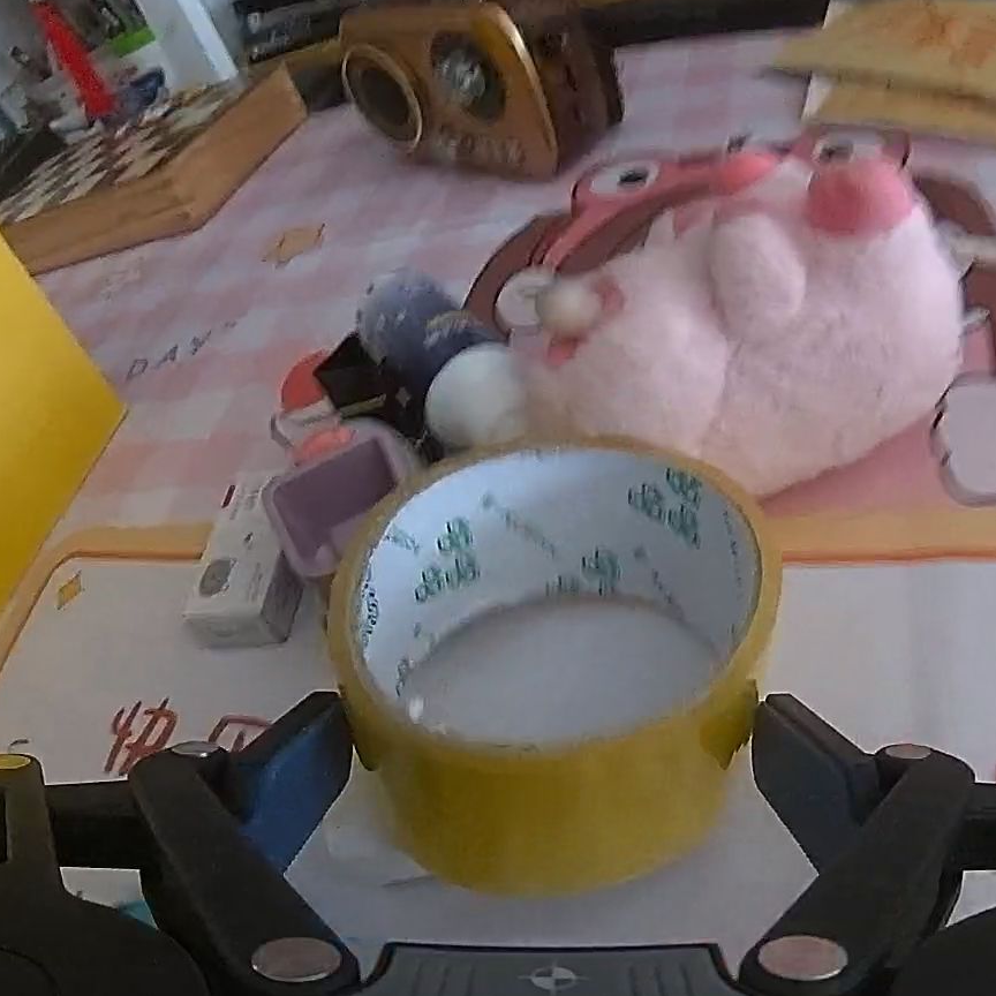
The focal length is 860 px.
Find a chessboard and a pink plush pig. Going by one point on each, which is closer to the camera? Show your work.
Chessboard: pixel (153, 178), depth: about 44.1 cm
Pink plush pig: pixel (782, 323), depth: about 17.4 cm
Depths: 17.4 < 44.1
Answer: pink plush pig
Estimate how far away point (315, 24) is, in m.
0.538
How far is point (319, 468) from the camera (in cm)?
20.9
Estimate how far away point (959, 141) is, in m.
0.300
